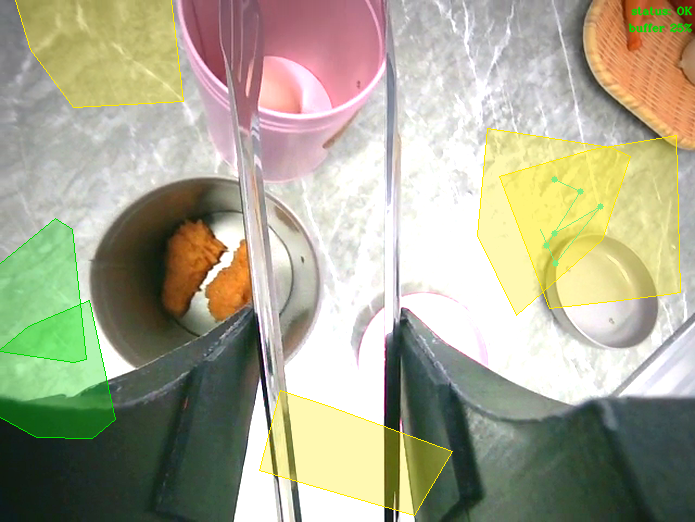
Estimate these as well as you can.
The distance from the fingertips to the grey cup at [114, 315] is 4.4 in.
